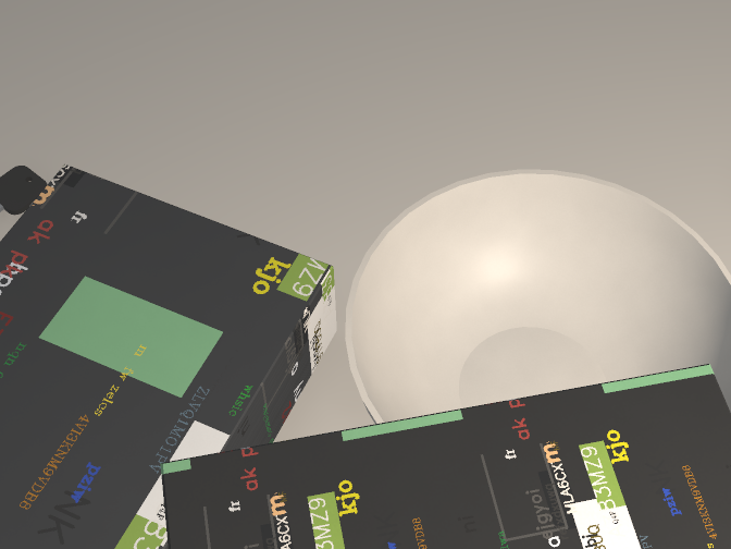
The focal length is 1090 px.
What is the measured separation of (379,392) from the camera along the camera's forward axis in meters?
0.52

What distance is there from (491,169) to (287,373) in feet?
0.65

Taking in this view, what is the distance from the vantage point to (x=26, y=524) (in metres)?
0.46

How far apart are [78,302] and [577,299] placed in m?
0.26

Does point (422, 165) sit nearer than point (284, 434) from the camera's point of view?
No

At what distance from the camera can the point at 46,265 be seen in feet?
1.76

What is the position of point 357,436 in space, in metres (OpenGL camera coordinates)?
(-0.002, -0.047, -0.319)

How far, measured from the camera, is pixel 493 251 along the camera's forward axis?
58.3 cm

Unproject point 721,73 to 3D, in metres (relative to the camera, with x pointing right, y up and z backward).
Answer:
(0.229, 0.129, -0.695)

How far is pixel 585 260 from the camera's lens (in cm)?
58.0

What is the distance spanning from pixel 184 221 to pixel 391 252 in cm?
10.4

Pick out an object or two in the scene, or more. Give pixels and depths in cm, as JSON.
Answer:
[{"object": "bowl", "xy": [537, 297], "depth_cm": 58.6}, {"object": "key", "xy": [5, 197], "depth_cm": 63.4}]

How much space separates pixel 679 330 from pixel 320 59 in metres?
0.29

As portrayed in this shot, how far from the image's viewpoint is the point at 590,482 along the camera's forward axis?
31.0 cm

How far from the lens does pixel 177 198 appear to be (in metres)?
0.64

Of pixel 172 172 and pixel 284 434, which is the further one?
pixel 172 172

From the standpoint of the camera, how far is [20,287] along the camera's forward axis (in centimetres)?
53.0
